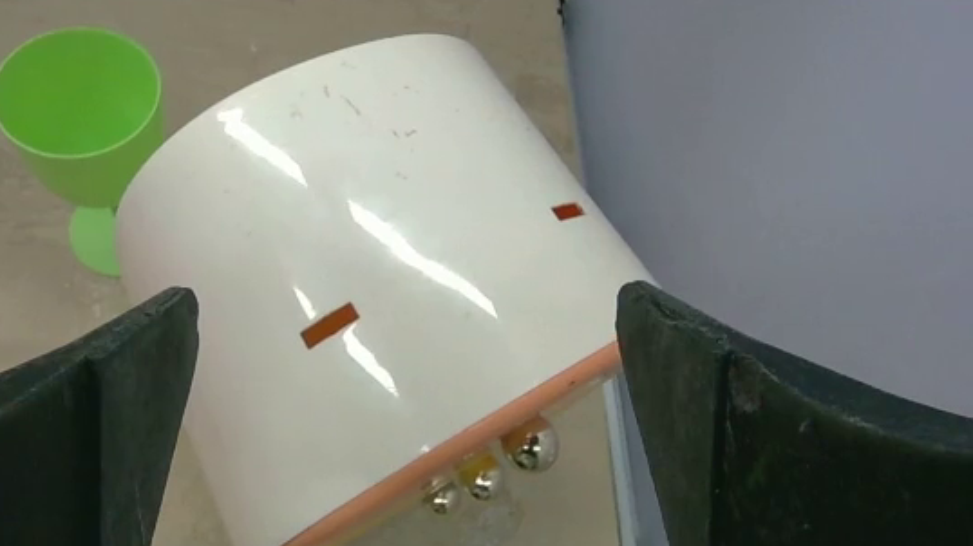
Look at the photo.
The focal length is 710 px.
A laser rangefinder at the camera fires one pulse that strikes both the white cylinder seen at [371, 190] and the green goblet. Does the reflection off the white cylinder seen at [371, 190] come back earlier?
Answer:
Yes
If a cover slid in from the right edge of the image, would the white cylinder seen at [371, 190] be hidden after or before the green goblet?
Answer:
Before
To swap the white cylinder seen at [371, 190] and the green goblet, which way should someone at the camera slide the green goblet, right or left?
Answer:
Right
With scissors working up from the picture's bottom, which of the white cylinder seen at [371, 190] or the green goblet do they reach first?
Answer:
The white cylinder
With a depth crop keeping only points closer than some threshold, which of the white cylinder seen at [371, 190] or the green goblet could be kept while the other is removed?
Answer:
The white cylinder
